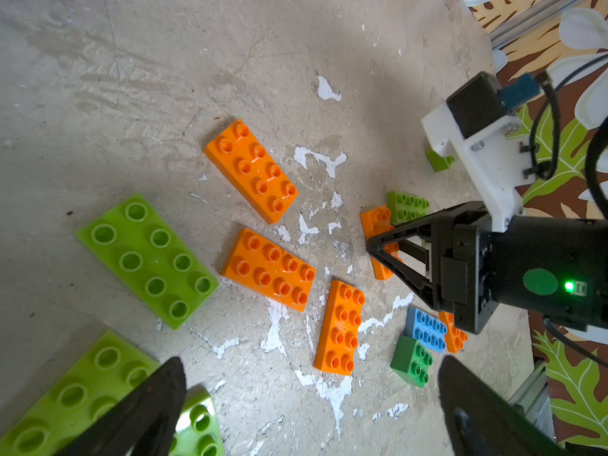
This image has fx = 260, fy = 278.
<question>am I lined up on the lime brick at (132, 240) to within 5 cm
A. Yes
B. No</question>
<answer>B. No</answer>
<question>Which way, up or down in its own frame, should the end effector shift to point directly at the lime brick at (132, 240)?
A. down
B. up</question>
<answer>B. up</answer>
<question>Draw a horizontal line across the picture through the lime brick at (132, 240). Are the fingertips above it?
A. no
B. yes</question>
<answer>A. no</answer>
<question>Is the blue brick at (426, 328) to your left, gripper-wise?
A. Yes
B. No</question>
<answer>B. No</answer>
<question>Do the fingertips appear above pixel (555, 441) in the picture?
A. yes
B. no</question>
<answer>A. yes</answer>
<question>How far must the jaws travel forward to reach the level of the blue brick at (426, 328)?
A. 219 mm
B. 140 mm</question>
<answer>B. 140 mm</answer>
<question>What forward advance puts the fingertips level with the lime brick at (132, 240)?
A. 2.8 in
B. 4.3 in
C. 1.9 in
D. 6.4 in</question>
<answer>C. 1.9 in</answer>
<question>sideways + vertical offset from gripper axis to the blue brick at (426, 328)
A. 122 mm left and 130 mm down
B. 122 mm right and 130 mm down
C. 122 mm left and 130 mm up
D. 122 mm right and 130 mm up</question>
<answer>B. 122 mm right and 130 mm down</answer>
